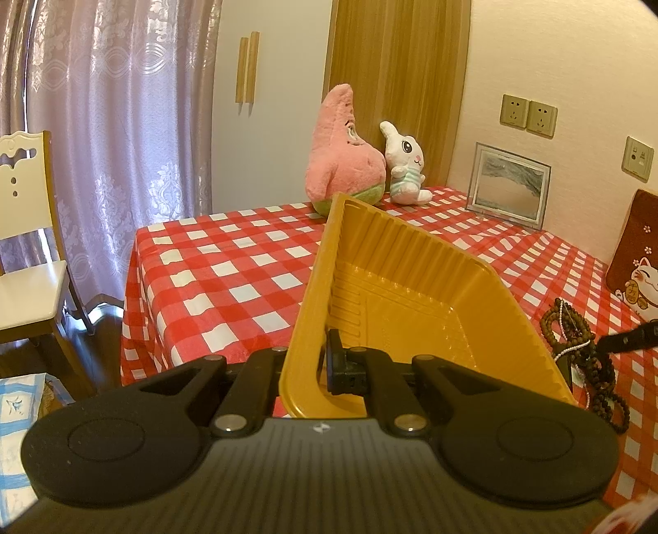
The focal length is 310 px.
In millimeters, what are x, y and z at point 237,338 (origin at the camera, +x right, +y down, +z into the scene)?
(-75, 69, 259)

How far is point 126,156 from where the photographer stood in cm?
103.7

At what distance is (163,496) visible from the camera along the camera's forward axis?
0.04 meters

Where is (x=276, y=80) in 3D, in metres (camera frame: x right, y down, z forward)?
(-0.113, -0.450, 0.670)

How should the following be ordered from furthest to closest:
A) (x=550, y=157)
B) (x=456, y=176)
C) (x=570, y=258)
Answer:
(x=456, y=176)
(x=550, y=157)
(x=570, y=258)

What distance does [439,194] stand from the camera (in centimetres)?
78.8

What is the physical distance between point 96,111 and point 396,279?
4.102 feet

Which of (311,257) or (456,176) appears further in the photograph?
(456,176)

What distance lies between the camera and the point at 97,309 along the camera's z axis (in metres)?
1.24

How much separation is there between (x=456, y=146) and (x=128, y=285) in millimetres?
938

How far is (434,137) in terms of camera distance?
774mm

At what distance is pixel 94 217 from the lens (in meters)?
1.03

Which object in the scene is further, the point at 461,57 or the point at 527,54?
the point at 461,57

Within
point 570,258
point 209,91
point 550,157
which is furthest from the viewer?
point 209,91

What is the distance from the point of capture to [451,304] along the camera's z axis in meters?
0.34

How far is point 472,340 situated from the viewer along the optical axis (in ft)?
0.93

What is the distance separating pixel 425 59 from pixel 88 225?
1376 millimetres

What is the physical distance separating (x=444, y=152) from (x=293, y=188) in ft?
1.57

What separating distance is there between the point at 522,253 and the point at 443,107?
0.48m

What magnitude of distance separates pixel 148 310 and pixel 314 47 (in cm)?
57.6

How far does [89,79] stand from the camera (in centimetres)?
76.7

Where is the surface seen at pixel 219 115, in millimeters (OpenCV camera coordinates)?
(-390, -553, 1036)

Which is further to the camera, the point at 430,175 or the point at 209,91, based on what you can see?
the point at 209,91
